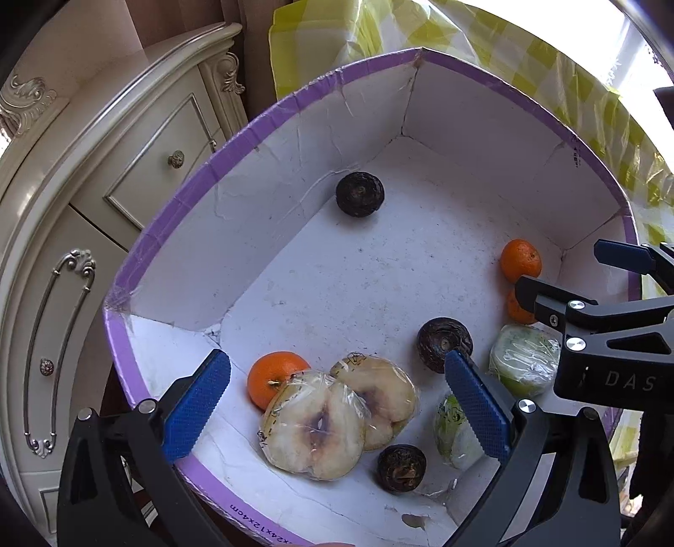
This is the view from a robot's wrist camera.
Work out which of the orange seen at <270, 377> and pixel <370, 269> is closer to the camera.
orange seen at <270, 377>
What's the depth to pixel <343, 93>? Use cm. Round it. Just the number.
15
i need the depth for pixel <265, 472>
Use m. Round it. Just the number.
0.10
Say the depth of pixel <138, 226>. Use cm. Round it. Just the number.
29
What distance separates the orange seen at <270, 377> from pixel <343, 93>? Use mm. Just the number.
197
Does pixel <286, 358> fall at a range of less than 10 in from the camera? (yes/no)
Yes.
